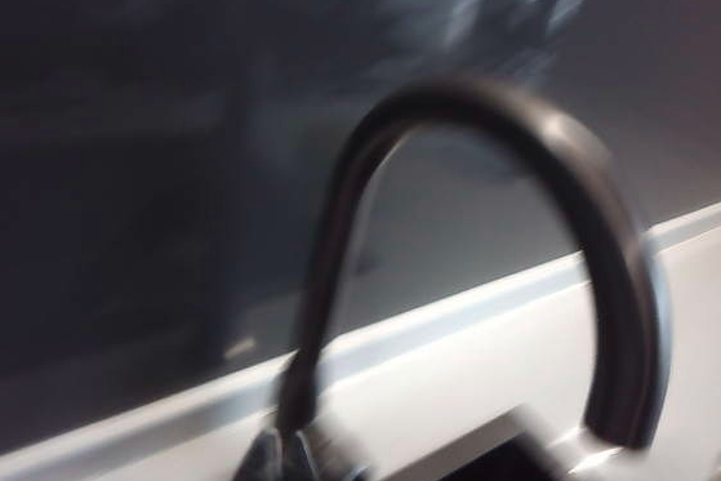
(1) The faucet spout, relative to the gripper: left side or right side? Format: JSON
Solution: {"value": "right"}
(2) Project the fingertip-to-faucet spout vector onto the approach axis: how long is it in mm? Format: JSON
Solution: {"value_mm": 121}
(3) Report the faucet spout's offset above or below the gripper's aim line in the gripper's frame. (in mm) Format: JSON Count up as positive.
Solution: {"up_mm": 10}
